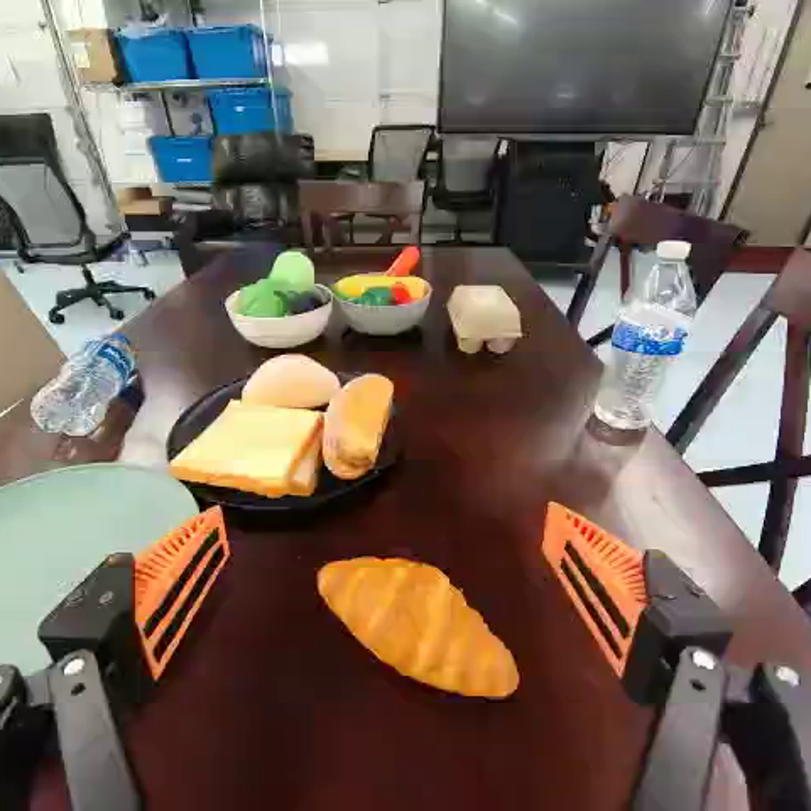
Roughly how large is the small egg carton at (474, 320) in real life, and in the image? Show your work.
True span: about 9.7 cm
Endpoints: (451, 320), (519, 320)
Span in the image = 519 - 451 = 68 px
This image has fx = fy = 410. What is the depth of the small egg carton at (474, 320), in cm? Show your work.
Depth = focal length * true span / span in the image = 410 * 9.7 / 68 = 58.5 cm
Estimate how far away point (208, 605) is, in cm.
29.9
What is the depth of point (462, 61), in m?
2.52
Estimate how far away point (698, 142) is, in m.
3.30
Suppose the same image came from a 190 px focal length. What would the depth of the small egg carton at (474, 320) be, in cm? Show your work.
Depth = focal length * true span / span in the image = 190 * 9.7 / 68 = 27.1 cm
